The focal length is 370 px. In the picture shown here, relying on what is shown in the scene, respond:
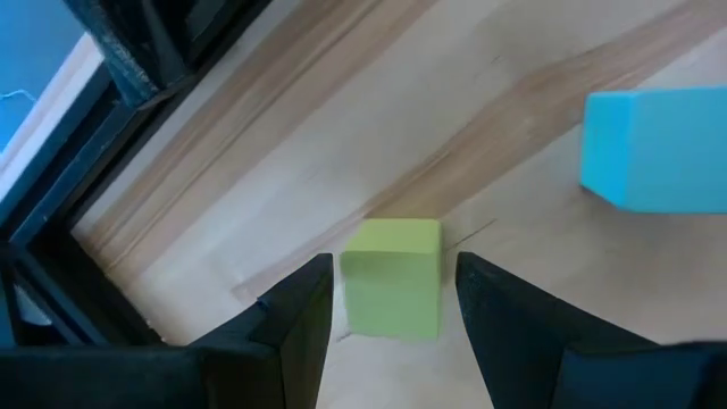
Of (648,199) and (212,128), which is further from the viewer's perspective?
(212,128)

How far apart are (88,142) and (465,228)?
14.0cm

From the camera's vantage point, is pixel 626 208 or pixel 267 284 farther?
pixel 267 284

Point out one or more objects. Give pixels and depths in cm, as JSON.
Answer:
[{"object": "teal block", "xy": [653, 149], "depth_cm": 8.5}, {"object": "yellow-green block", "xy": [392, 278], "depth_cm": 11.1}]

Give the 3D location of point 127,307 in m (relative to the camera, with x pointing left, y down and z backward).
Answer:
(0.113, 0.047, -0.172)

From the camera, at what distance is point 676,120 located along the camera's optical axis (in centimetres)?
8.2

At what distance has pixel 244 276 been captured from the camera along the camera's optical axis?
15.5 cm

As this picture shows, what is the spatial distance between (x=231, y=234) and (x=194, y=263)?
0.024m

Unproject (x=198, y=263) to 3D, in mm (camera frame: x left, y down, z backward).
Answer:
(72, 24, -158)

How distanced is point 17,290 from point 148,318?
56mm

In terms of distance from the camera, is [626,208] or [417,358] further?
[417,358]

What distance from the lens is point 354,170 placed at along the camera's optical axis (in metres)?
0.132

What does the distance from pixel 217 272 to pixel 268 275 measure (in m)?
0.024

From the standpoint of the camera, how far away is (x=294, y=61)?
0.125 metres

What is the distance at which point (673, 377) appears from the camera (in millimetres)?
40

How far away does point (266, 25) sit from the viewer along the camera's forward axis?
0.406ft

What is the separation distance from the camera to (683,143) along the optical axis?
83mm

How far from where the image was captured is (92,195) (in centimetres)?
15.6
